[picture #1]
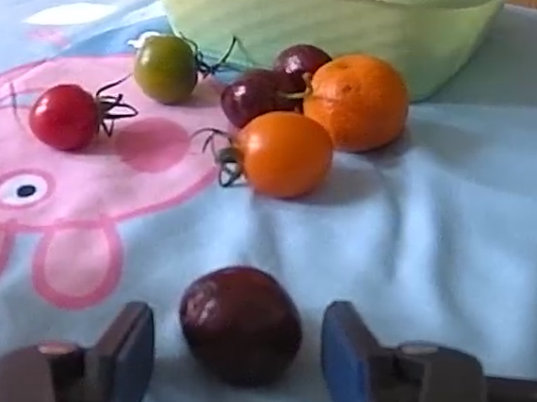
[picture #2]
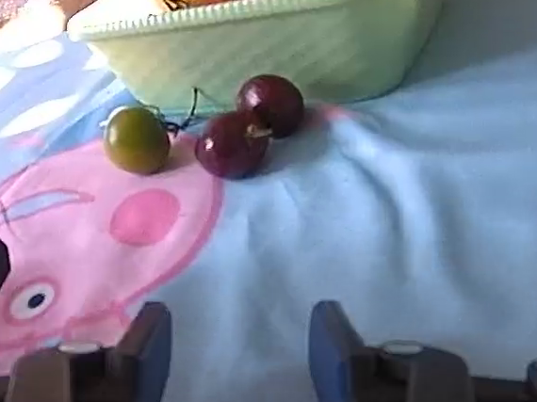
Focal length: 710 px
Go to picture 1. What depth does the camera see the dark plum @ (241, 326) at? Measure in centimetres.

14.4 centimeters

